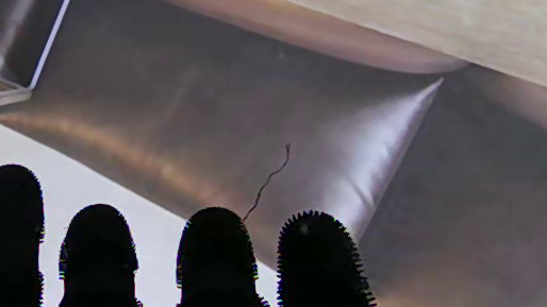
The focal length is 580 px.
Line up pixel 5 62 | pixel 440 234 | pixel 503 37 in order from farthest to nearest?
pixel 5 62 → pixel 440 234 → pixel 503 37

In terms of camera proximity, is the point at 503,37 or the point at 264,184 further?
the point at 264,184

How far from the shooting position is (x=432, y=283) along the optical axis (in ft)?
1.607

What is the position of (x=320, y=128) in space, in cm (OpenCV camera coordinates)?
(3.6, -2.2, 51.6)

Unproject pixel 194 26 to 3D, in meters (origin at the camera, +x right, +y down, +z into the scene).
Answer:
(-0.074, -0.120, 0.544)

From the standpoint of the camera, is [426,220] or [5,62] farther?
[5,62]

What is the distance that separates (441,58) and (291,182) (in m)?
0.152

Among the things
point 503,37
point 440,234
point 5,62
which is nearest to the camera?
point 503,37

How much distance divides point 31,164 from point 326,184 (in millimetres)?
279

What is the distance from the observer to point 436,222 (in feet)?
1.627

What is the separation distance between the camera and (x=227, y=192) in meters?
0.516

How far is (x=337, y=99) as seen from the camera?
519mm

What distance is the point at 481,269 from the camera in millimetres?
489

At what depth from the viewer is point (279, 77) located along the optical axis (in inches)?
20.73

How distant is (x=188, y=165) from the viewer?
524 millimetres

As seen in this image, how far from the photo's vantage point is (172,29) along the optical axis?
54.5 centimetres

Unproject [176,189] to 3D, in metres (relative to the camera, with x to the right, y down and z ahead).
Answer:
(-0.087, 0.033, 0.522)

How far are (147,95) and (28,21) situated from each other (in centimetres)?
16.5

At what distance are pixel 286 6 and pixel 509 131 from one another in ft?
0.643

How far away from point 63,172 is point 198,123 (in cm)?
14.1

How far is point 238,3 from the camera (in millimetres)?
538

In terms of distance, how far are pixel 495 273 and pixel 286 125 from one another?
184mm
